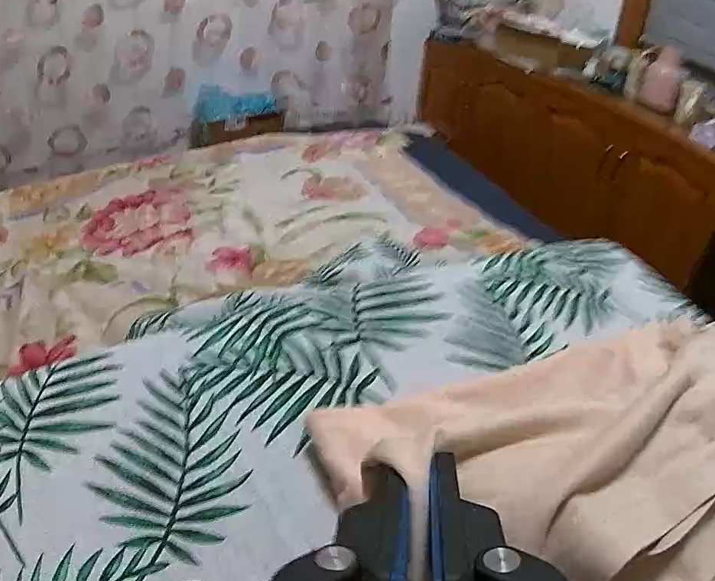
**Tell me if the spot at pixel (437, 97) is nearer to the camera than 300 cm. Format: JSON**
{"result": true}

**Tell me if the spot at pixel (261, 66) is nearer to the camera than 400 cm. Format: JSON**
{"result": true}

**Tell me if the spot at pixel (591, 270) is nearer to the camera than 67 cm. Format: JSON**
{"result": true}

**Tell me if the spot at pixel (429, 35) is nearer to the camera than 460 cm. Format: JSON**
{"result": true}

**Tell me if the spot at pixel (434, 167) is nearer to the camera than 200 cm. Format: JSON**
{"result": true}

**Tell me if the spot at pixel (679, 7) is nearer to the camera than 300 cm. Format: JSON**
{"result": true}

